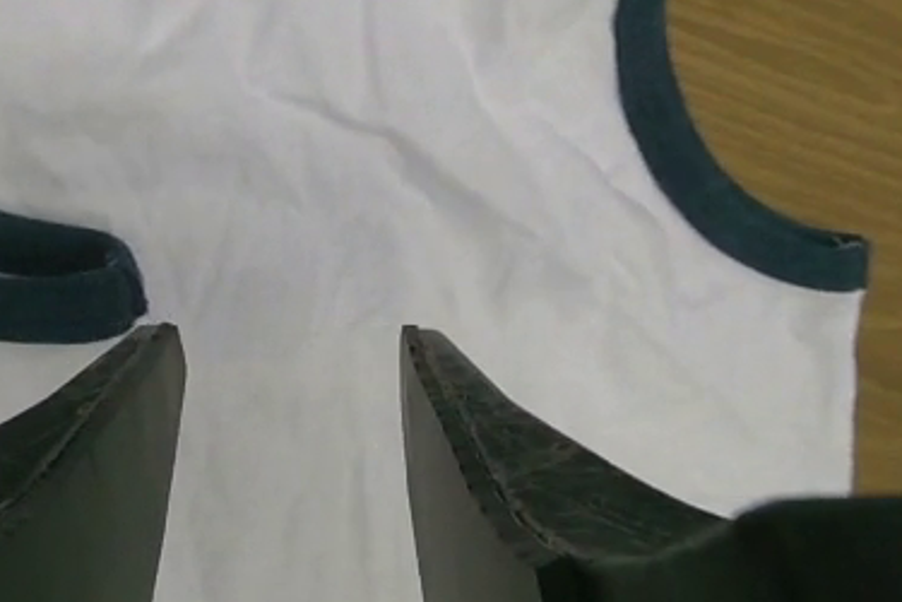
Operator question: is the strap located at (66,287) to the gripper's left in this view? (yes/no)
Yes.
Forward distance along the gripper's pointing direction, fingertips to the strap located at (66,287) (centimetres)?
5.2
